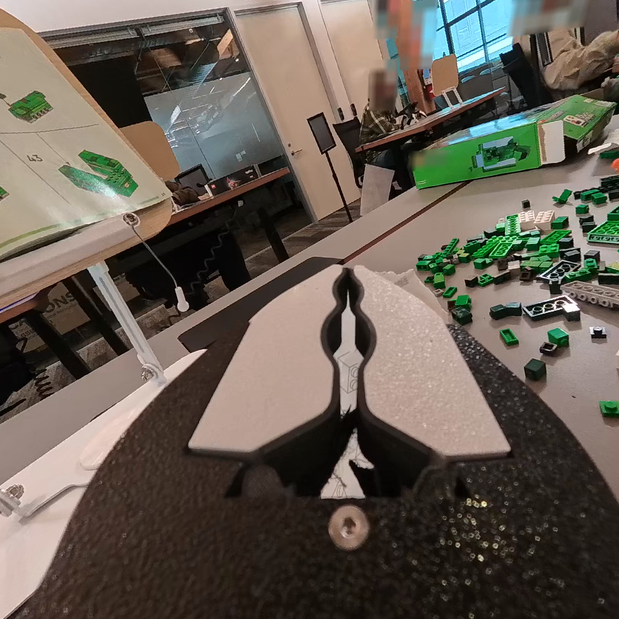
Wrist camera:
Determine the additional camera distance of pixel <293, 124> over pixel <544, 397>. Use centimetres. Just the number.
395
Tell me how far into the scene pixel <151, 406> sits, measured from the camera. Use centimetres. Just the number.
8
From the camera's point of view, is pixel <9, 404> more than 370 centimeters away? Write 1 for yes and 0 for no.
0
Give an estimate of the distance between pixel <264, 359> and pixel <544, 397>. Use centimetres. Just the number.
18
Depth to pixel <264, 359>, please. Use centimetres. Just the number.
9
